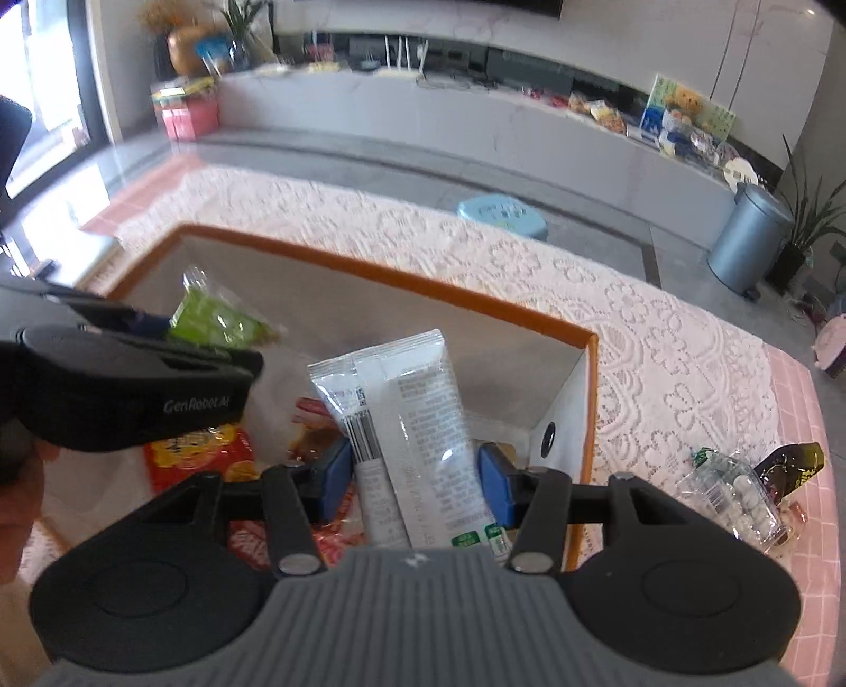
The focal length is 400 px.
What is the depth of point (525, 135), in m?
1.33
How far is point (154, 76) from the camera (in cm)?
157.9
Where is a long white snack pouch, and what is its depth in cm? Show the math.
Pixel: (406, 378)
Edges: (387, 467), (471, 442)
Span in pixels = √((471 - 387)² + (467 - 442)²) = 88 px
Physical span ≈ 3.0 cm
Depth = focal length · physical span / span in pixels = 400 · 3.0 / 88 = 13.6 cm
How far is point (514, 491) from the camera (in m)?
0.09
